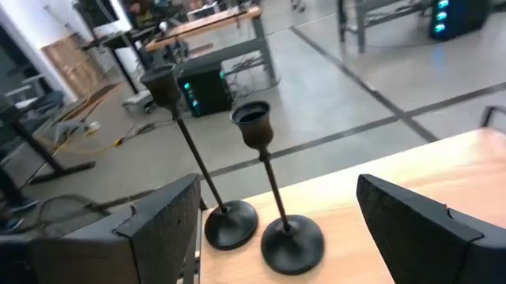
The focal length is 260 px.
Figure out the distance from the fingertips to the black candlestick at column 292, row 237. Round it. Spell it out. Eighteen centimetres.
